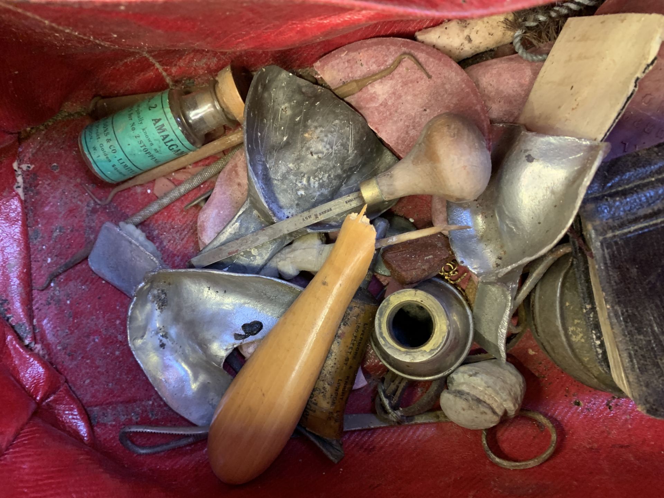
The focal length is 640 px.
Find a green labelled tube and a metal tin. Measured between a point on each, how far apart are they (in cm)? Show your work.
Green labelled tube: at (135, 139), depth ≈ 27.6 cm
Metal tin: at (566, 327), depth ≈ 25.2 cm
Offset across the image ≈ 19.5 cm
Depth offset = 27.6 - 25.2 = 2.4 cm
Distance = √(offset across the image² + depth offset²) = √(19.5² + 2.4²) = 19.6 cm
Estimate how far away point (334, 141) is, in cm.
27.4
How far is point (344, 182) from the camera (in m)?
0.282
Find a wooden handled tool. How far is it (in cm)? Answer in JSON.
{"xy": [418, 171], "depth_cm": 24.1}
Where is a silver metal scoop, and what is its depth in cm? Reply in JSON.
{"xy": [519, 218], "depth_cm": 24.6}
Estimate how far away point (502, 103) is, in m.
0.258
